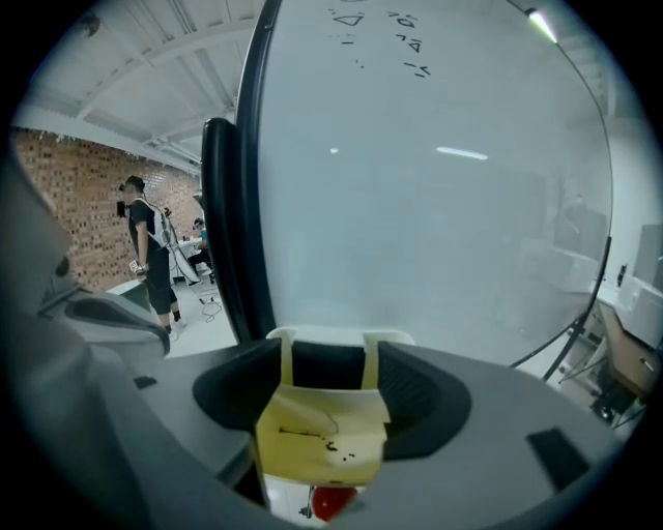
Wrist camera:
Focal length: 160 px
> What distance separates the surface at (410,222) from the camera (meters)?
0.095 m.
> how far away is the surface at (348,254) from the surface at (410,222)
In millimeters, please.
47 mm.
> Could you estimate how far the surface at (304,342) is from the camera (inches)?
3.4 in.
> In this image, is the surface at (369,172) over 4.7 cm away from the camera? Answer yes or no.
Yes.
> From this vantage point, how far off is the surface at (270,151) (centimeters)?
8.5 cm.
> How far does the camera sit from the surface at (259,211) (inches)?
3.8 in.
